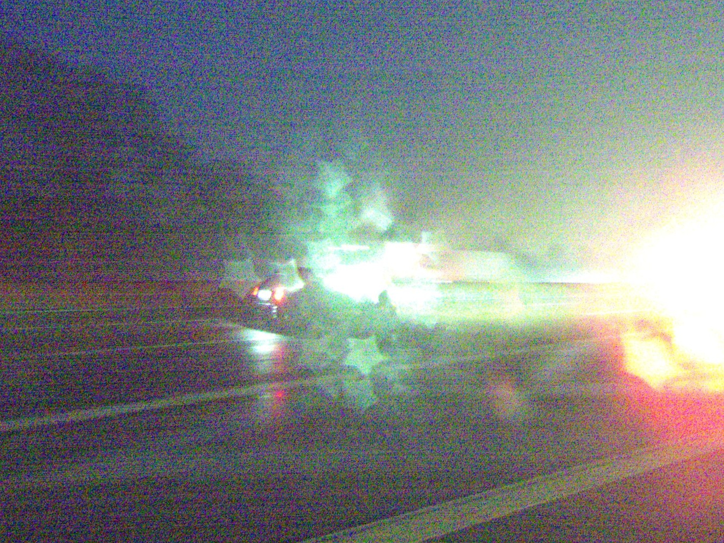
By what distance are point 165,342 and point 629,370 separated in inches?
312

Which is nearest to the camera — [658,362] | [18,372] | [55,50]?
[55,50]

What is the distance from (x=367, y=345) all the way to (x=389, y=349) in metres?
0.49

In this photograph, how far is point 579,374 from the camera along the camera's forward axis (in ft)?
22.6

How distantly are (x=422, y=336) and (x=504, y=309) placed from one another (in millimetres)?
8276

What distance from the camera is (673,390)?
19.8ft

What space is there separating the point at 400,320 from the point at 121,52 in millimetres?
12192

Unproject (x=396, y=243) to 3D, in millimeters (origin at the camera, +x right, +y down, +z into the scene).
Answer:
(2876, -2180, 39701)

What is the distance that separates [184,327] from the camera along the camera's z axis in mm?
10926

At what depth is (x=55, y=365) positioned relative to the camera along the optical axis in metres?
7.15

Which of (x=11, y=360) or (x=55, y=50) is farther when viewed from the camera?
(x=11, y=360)

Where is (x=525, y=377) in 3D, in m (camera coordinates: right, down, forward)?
(2.32, 1.45, 6.73)

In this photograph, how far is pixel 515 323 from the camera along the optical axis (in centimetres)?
1305

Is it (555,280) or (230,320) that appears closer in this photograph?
(230,320)

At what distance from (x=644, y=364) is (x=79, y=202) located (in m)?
8.55

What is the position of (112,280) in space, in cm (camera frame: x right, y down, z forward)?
(-800, 29, 1641)

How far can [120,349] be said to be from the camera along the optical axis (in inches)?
332

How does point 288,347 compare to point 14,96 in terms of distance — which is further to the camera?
point 288,347

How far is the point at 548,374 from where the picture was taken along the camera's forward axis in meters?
6.88

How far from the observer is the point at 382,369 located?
7212 millimetres

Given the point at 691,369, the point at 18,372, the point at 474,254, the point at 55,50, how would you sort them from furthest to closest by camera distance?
the point at 474,254 > the point at 691,369 > the point at 18,372 > the point at 55,50

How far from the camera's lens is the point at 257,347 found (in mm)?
8827

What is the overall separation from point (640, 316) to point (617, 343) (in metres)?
6.94
